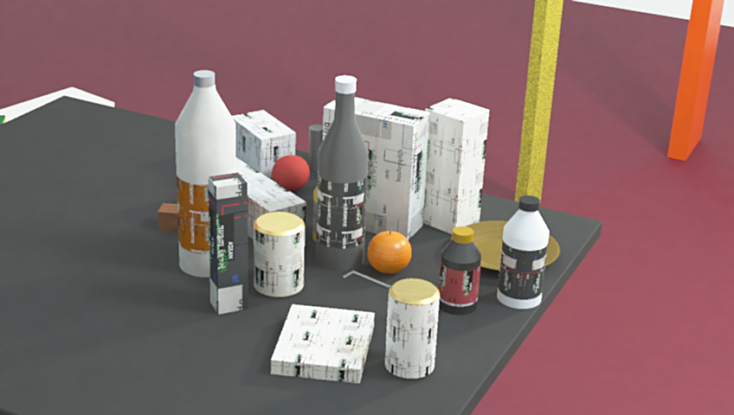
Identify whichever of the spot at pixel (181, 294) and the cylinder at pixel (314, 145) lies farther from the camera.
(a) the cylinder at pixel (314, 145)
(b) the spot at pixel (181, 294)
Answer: a
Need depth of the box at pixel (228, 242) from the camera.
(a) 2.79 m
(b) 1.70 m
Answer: b
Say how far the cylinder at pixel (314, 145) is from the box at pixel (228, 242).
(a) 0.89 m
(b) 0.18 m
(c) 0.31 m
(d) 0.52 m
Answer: d
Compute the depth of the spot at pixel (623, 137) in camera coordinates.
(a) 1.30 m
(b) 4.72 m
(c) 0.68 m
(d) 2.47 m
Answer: b
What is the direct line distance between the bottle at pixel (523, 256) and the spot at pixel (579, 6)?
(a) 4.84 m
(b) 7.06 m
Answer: a
